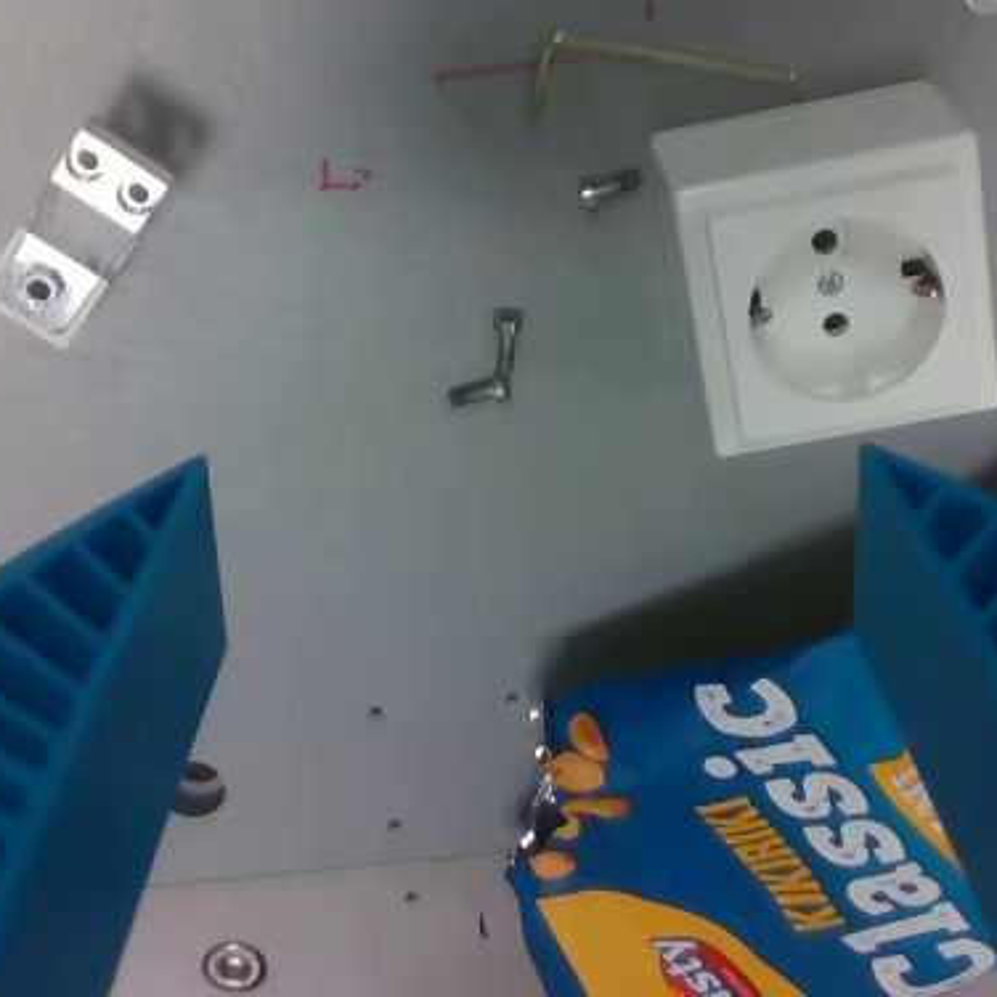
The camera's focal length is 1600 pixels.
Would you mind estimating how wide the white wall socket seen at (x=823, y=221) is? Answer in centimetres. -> 6.7
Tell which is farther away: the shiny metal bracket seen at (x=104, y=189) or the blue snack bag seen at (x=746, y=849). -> blue snack bag
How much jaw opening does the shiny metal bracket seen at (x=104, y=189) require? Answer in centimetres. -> 2.2
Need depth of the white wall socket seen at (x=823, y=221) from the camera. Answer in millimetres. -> 348
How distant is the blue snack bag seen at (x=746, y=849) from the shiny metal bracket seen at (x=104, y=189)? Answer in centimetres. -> 23.7
